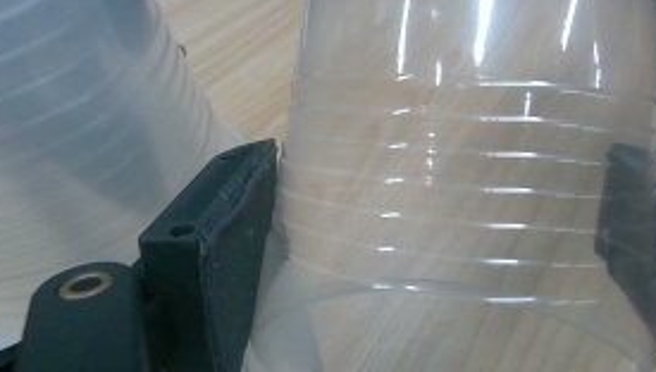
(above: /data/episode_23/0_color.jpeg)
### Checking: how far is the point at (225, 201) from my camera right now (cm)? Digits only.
8.3

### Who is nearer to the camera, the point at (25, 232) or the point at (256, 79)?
point at (25, 232)

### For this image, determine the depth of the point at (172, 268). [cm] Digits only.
7.3

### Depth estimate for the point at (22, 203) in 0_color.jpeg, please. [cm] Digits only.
9.3

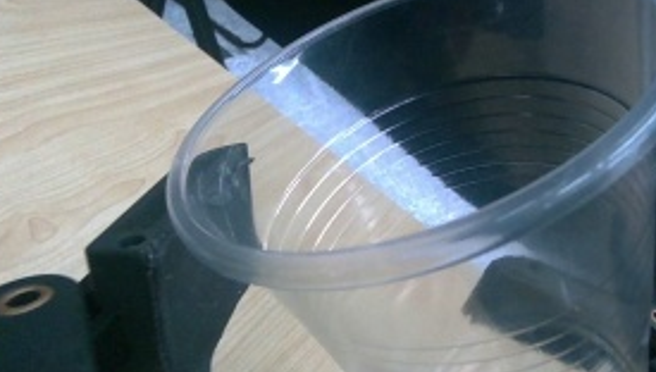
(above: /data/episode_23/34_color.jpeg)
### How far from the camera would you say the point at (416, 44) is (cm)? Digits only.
11.3

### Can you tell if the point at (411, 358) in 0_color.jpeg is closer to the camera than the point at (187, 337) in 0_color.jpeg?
no

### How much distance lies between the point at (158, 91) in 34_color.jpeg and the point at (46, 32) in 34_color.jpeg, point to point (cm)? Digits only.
8.2

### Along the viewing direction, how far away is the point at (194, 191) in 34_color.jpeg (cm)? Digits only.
8.2

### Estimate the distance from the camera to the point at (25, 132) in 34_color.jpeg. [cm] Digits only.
29.8

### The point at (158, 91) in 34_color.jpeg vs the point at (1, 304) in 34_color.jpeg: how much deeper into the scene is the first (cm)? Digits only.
29.1

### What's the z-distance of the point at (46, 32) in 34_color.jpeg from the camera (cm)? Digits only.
36.0

